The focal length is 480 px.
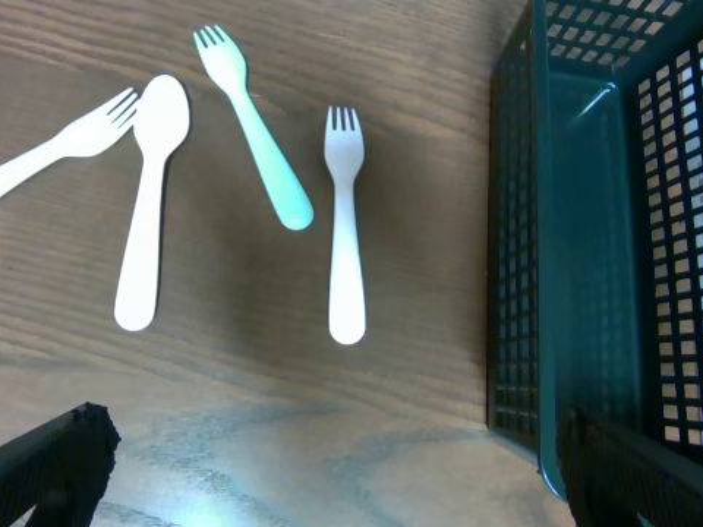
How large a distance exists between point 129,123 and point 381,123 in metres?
0.165

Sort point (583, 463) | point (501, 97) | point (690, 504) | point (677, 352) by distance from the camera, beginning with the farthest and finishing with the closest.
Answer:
point (501, 97)
point (677, 352)
point (583, 463)
point (690, 504)

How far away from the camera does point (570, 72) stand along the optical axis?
0.355m

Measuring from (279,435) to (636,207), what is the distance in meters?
0.281

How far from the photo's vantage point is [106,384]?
0.856 ft

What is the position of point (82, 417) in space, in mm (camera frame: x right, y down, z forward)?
(-49, 28, 84)

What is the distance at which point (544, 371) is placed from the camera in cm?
22.0

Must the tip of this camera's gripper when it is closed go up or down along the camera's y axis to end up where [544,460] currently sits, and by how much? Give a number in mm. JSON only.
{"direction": "down", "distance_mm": 52}

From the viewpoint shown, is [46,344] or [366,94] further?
[366,94]

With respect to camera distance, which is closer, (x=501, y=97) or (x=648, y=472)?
(x=648, y=472)

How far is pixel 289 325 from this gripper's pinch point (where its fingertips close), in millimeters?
193

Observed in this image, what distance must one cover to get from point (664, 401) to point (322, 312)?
0.212 meters

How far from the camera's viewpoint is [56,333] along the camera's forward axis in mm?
262

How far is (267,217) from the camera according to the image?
29.8 cm

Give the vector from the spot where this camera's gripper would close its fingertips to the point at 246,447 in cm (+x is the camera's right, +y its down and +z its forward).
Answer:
(-5.4, 7.0, 17.0)

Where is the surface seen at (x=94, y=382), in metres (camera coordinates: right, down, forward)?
(-0.145, 0.067, 0.260)

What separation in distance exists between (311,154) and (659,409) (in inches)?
10.52

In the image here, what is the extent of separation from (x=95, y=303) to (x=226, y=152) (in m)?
0.122

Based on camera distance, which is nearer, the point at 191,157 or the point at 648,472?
the point at 648,472

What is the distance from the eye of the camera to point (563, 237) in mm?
327

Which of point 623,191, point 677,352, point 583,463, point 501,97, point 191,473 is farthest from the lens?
point 623,191

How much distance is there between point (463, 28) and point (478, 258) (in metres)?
0.178

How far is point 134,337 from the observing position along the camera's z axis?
269 mm

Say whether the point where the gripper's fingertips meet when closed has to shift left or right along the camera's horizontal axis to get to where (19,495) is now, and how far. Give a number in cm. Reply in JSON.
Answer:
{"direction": "left", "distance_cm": 4.4}

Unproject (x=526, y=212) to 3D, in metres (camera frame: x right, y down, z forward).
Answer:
(0.094, -0.027, 0.261)

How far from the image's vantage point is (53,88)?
0.296m

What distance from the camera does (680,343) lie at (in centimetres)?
28.6
